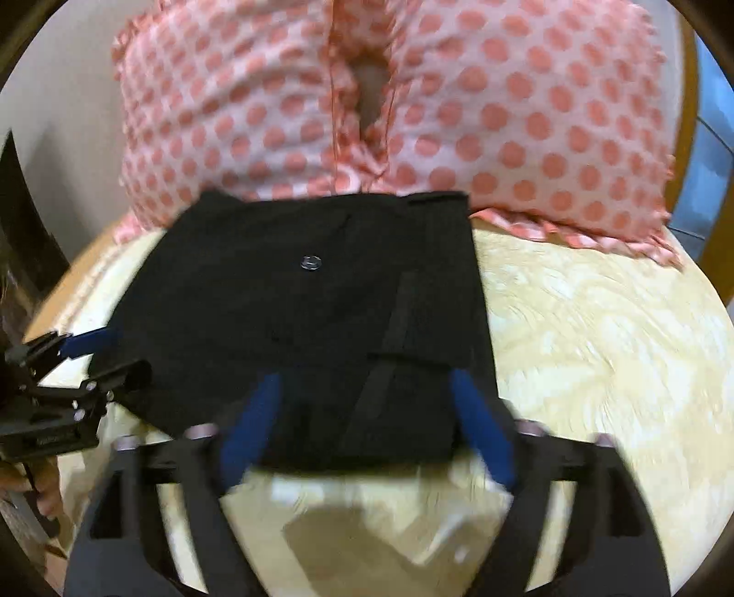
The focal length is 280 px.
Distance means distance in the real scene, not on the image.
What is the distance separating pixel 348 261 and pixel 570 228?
254mm

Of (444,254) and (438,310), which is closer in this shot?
(438,310)

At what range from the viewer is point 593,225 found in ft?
0.781

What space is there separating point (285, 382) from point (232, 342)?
0.054 metres

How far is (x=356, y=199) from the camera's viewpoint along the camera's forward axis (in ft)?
0.820

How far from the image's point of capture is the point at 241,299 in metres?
0.200

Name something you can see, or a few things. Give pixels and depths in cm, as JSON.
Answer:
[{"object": "pants", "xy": [311, 312], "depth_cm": 18.2}]

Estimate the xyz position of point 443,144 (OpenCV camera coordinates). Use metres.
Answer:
(0.078, -0.157, 0.253)

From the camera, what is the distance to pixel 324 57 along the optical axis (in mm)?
246

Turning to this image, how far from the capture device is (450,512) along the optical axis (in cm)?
10.8

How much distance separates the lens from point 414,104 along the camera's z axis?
25.0cm

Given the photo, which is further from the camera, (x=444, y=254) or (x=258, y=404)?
(x=444, y=254)

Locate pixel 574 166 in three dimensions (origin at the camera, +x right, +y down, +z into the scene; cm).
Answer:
(21.0, -13.4, 20.7)

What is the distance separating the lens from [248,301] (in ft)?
0.647

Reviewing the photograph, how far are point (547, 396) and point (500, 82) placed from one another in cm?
27.0

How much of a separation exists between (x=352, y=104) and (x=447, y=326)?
326 mm

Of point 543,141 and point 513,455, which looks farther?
point 543,141

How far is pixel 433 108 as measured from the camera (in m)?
0.237
